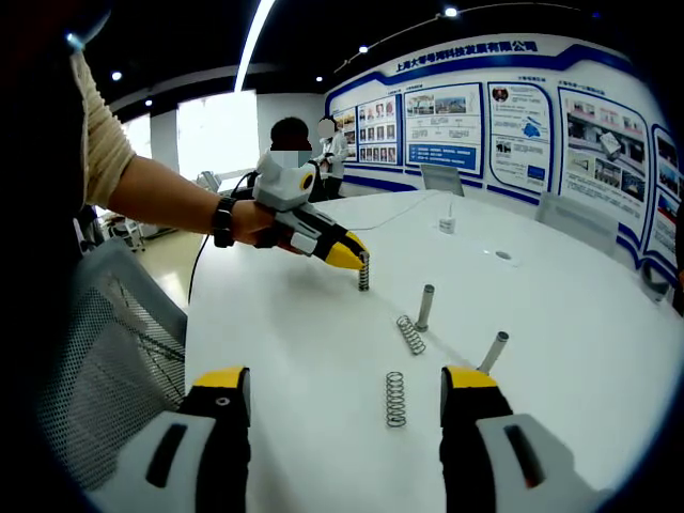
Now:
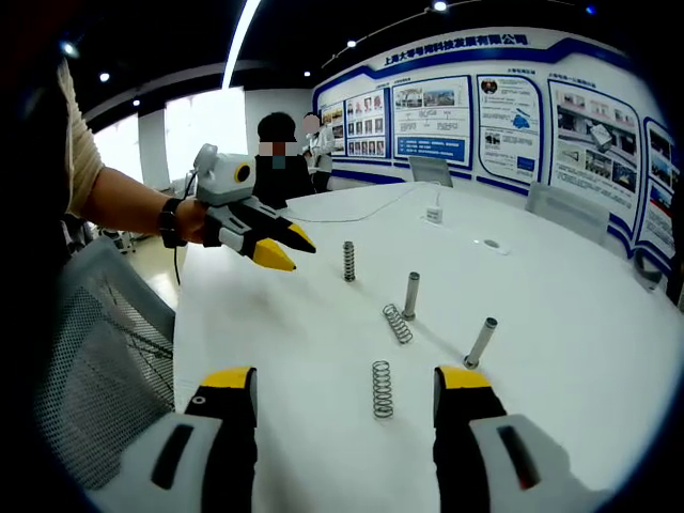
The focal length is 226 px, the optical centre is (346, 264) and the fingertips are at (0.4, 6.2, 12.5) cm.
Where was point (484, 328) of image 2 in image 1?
[496, 342]
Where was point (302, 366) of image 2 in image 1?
[315, 374]
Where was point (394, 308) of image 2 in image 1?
[408, 319]
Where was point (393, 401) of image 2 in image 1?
[406, 411]
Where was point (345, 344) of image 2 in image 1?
[359, 354]
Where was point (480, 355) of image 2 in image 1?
[490, 367]
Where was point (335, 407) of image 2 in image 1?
[347, 416]
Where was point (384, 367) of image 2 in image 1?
[397, 377]
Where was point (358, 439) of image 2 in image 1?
[369, 447]
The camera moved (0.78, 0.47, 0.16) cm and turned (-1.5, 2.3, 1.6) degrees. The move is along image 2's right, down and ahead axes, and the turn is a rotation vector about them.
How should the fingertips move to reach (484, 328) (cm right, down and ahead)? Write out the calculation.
In image 1: (496, 342)
Lens distortion: too large to triangulate
Depth by eye ≈ 15.9 cm
Right of the camera ≈ 11.7 cm
Down from the camera ≈ 5.4 cm
From the fingertips = (right, down, depth) − fingertips = (11.7, 5.4, 15.9) − (0.4, 6.2, 12.5) = (11.3, -0.8, 3.4) cm
If I closed now, would that point be between the fingertips? no
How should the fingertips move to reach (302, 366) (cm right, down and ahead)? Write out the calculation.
In image 1: (315, 374)
Lens distortion: small
Corrected for the turn = (315, 374) rotated by (1.5, -2.3, -1.6) degrees = (309, 368)
Disparity in x = 309 − 302 = 7 px, too small to triangulate
Depth by eye ≈ 19.6 cm
Right of the camera ≈ -4.1 cm
Down from the camera ≈ 9.6 cm
From the fingertips = (right, down, depth) − fingertips = (-4.1, 9.6, 19.6) − (0.4, 6.2, 12.5) = (-4.5, 3.4, 7.1) cm
If I closed now, would that point be between the fingertips? no
